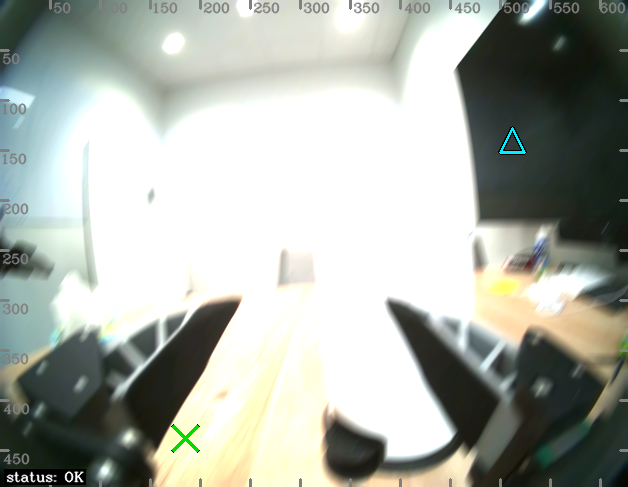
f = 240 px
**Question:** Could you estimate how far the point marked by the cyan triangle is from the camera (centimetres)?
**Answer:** 92.8 centimeters.

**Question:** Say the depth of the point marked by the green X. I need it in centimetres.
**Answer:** 25.3 centimeters.

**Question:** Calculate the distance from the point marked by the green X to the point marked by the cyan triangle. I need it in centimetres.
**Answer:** 144.4 centimeters.

